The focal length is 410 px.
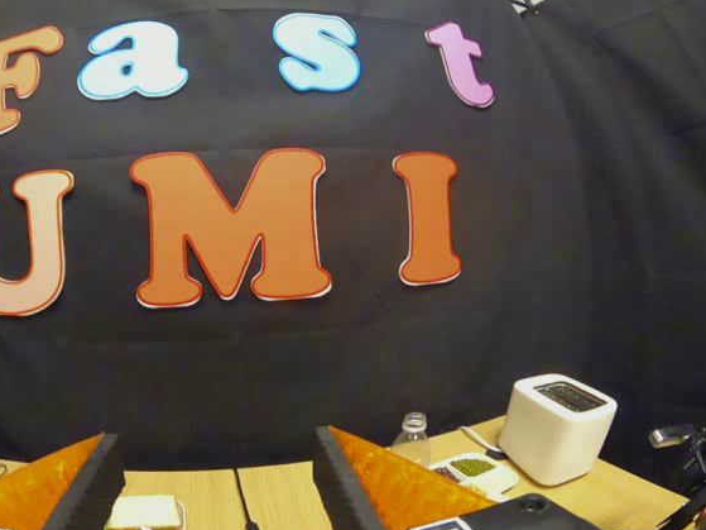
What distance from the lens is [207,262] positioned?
0.65 m

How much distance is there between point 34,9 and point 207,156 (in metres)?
0.65

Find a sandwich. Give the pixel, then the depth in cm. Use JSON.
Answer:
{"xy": [143, 523], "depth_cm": 36.3}

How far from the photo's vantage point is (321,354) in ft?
2.42

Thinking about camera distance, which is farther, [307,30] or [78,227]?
[307,30]

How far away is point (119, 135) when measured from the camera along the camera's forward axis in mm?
602

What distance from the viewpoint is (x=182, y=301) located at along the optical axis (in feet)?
2.10

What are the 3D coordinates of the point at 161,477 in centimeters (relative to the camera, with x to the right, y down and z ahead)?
(-29.5, 43.2, 55.0)

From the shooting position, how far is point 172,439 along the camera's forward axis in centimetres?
64.1

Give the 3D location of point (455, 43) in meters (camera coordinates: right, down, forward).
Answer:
(0.338, -0.647, 0.913)

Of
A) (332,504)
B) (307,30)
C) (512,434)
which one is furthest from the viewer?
(307,30)

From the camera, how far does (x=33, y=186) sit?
21.19 inches

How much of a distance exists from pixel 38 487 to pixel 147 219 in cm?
64.0

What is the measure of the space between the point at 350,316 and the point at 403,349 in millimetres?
147

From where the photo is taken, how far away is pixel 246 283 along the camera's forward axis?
2.243ft

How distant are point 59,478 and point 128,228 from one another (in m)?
0.63

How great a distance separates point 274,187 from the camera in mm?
697

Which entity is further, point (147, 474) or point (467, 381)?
point (467, 381)
